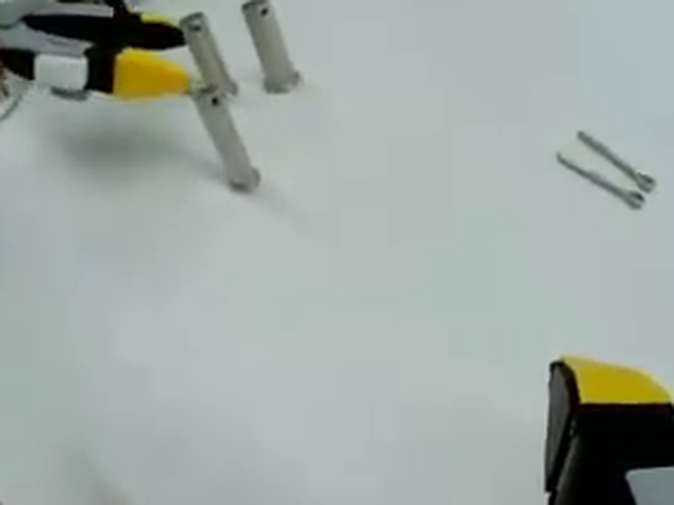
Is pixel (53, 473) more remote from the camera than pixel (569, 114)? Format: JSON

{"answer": false}

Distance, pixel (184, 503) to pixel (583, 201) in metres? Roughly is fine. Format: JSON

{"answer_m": 0.21}

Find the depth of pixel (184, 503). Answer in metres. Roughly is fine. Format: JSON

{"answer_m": 0.17}

